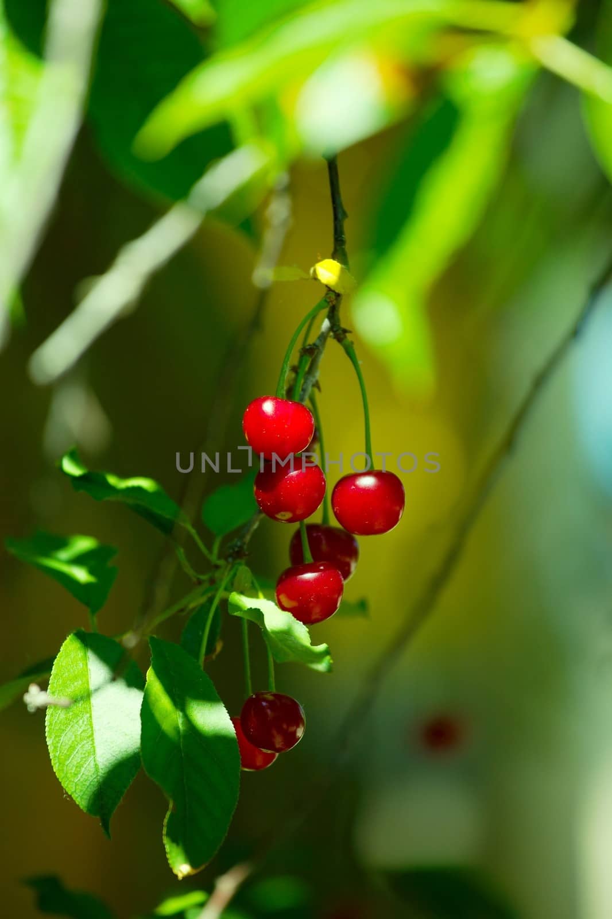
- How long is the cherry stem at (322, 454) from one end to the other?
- 3.9 cm
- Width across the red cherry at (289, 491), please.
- 1.9 cm
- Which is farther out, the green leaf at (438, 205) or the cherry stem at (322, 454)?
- The cherry stem
